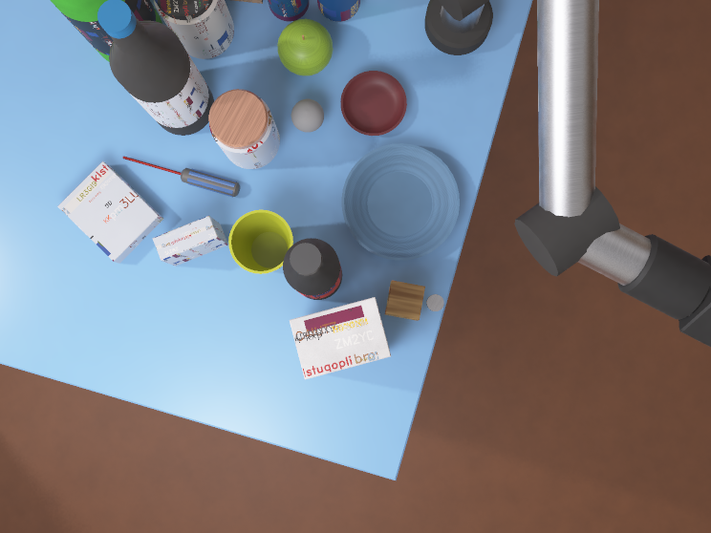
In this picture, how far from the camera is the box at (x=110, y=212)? about 103.7 centimeters
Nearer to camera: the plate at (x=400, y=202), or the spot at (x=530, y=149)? the plate at (x=400, y=202)
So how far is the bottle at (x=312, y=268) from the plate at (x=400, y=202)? about 26.5 centimeters
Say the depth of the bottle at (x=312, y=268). about 82.6 centimeters
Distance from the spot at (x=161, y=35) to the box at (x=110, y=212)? about 26.0 centimeters
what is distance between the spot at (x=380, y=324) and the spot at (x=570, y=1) about 36.8 centimeters
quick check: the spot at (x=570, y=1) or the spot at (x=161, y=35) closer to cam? the spot at (x=570, y=1)
